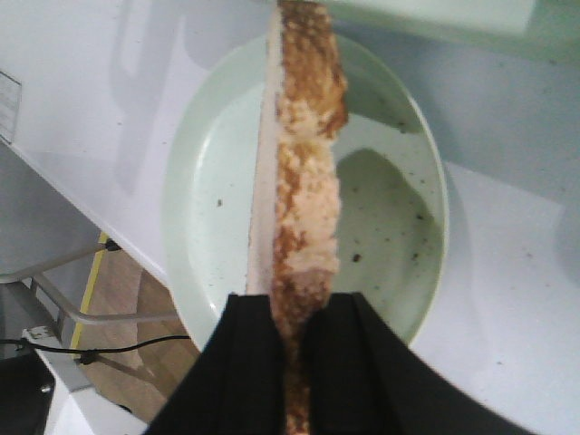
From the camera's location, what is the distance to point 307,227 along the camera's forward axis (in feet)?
0.336

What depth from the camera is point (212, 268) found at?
282 millimetres

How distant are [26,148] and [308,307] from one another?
1.561 feet

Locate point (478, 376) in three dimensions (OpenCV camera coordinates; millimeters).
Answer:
(79, 70, 185)

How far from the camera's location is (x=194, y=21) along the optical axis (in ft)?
1.001

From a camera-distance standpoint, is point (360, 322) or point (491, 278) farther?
point (491, 278)

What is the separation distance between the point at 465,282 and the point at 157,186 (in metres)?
0.227

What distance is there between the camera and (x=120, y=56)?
36.4 centimetres

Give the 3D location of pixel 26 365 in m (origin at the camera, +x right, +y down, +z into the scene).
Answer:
(-0.253, 0.154, 0.437)

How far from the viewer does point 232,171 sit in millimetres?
272

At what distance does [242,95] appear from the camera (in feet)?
0.870

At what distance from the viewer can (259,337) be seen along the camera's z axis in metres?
0.103

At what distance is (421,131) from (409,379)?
0.125 m

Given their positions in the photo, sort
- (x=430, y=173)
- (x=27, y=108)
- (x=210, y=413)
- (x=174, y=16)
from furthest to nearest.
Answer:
1. (x=27, y=108)
2. (x=174, y=16)
3. (x=430, y=173)
4. (x=210, y=413)

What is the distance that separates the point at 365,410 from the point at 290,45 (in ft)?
0.257

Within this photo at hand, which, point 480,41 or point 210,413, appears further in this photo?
point 480,41

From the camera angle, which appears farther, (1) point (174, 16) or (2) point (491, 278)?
(1) point (174, 16)

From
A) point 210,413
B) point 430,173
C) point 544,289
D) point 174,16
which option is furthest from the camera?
point 174,16

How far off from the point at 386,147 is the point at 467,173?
0.037 meters

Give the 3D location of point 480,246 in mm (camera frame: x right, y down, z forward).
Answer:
(80, 16, 185)

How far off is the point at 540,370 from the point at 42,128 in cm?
46.9

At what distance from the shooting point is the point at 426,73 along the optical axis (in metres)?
0.200

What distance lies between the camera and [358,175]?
0.217 metres
